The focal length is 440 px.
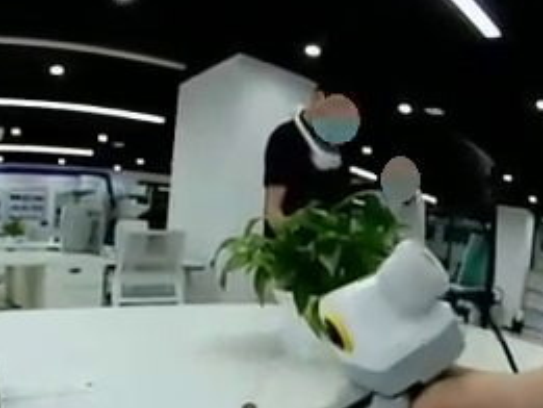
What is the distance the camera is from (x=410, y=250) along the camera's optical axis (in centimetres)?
23.6

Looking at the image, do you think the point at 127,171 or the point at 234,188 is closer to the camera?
the point at 234,188

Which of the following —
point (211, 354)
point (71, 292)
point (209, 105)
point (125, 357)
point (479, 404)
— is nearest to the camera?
point (479, 404)

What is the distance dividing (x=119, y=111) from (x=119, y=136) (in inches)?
15.00

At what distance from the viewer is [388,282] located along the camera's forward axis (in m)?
0.235

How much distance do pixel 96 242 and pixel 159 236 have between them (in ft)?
2.250

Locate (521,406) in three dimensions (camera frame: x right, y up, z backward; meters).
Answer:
(0.147, -0.097, -0.202)

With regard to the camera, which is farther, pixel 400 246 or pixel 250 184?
pixel 250 184

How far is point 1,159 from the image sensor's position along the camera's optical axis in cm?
473.0

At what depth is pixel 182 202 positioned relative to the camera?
3.690m

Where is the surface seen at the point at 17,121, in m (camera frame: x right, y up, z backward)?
(-3.004, 1.233, -4.809)

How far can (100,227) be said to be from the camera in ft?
10.951

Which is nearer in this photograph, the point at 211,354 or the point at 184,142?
the point at 211,354

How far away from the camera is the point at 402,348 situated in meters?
0.219

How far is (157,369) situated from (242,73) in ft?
9.495

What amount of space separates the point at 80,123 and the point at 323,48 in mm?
3112

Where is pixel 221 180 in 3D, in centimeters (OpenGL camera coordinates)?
(-36.1, 18.0, -327.9)

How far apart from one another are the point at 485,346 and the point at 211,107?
111.76 inches

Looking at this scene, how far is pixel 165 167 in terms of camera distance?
545.0 cm

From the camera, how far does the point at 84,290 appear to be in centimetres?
254.7

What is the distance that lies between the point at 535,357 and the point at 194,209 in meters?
2.790

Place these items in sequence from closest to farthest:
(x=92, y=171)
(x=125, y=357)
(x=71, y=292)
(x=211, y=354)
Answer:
(x=125, y=357), (x=211, y=354), (x=71, y=292), (x=92, y=171)

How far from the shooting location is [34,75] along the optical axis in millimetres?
4147
